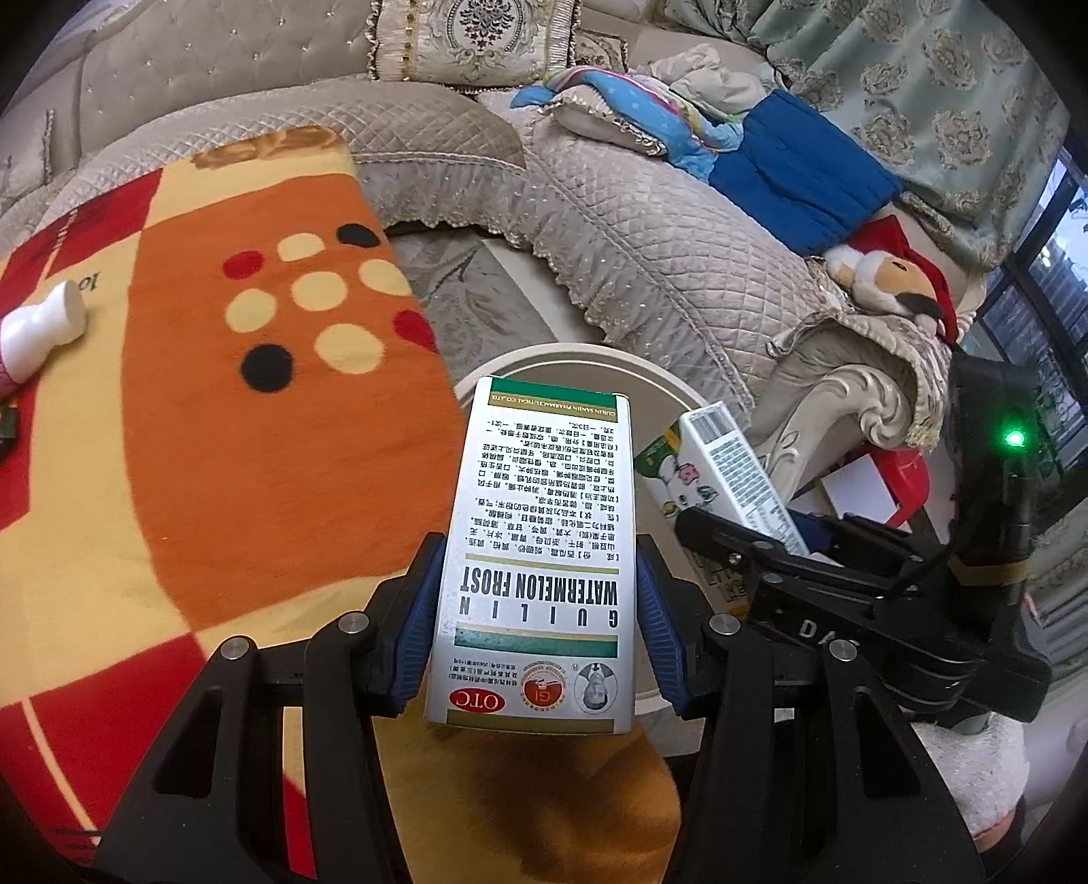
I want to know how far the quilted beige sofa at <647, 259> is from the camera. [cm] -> Around 70 centimetres.
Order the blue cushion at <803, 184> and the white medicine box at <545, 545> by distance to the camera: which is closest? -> That's the white medicine box.
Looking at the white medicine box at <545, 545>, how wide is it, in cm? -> I'd say 5 centimetres.
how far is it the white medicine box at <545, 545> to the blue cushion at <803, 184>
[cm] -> Best guess: 107 centimetres.
